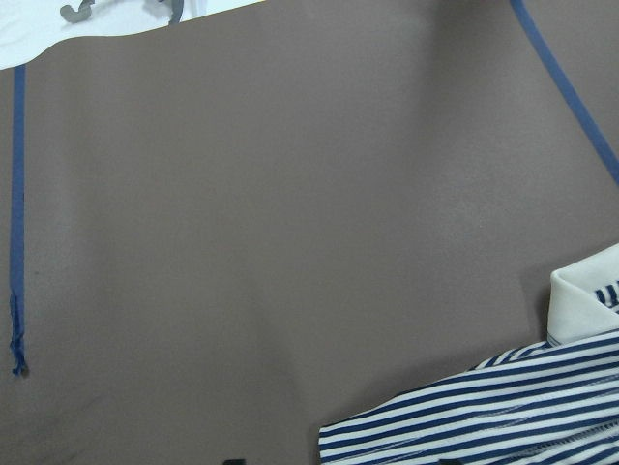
Prompt: depth check: the spot at <163, 156> vs the spot at <513, 290>, which is farther
Response: the spot at <163, 156>

Prompt: Estimate how far from the lens the spot at <571, 170> is. [meters]
Response: 0.295 m

Prompt: How far is the spot at <163, 156> located from the spot at <513, 290> in meters?
Response: 0.251 m

Prompt: Report the point-to-point distance between the spot at <571, 170> and the spot at <51, 288>. [meters]
Response: 0.348 m

Prompt: How much distance separates the camera from the spot at <51, 288> in meters?
Response: 0.293 m

